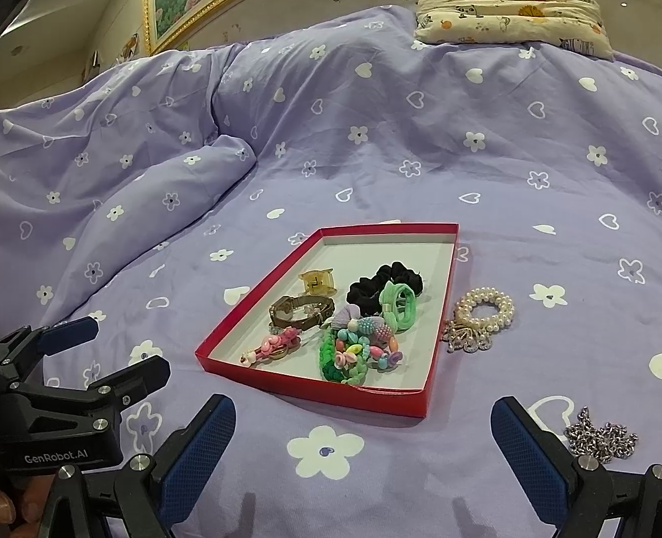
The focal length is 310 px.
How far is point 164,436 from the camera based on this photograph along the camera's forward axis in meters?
0.163

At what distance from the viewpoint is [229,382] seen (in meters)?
0.223

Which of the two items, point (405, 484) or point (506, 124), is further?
point (506, 124)

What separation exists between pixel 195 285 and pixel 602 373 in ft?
1.646

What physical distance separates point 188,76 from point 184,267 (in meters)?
0.734

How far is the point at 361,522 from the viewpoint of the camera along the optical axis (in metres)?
0.111

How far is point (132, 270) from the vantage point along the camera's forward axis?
54.5 centimetres

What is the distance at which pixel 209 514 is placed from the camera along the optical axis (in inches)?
4.75

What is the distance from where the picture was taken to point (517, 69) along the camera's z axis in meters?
0.434

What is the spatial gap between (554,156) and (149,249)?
858 millimetres

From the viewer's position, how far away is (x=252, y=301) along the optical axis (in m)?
0.342

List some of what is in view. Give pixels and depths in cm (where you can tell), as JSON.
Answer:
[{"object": "green hair tie", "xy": [398, 303]}, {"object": "pearl bracelet", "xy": [485, 313]}, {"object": "bed", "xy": [405, 131], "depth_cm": 56.1}, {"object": "pink clip", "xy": [275, 346], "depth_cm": 26.7}, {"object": "gold bracelet", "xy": [300, 312]}, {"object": "black scrunchie", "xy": [380, 283]}]

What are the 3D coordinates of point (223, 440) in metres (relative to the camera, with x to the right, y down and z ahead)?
(-0.038, 0.057, 0.089)

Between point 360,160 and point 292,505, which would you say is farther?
point 360,160

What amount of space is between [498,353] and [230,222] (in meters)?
0.577

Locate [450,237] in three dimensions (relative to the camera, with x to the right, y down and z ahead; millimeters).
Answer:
(158, -45, 389)

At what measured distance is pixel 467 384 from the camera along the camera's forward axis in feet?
0.635
